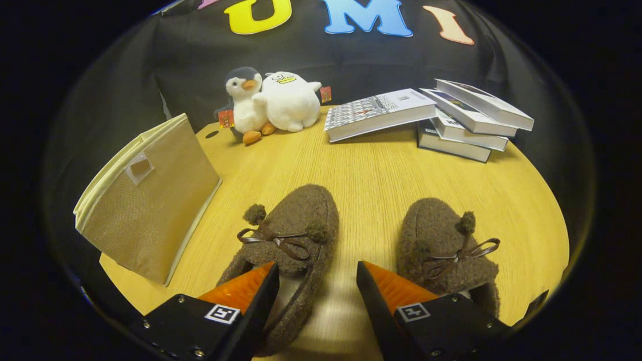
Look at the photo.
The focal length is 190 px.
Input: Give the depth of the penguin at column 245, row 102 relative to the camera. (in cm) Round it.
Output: ~40 cm
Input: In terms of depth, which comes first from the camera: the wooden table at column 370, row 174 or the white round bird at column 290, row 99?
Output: The wooden table
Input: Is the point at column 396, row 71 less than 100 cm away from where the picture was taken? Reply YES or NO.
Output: YES
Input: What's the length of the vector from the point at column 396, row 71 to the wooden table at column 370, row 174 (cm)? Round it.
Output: ~58 cm
